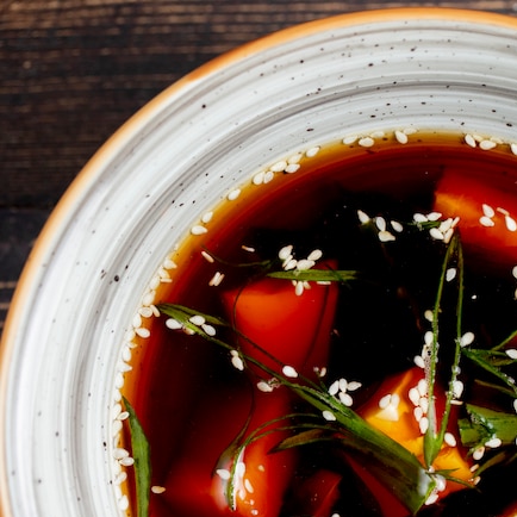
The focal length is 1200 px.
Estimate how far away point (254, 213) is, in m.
0.244
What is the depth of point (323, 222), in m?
0.244
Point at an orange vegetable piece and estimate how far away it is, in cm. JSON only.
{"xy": [410, 427], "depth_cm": 23.0}
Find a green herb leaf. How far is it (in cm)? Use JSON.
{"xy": [139, 474], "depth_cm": 23.8}
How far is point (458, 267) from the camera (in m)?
0.240
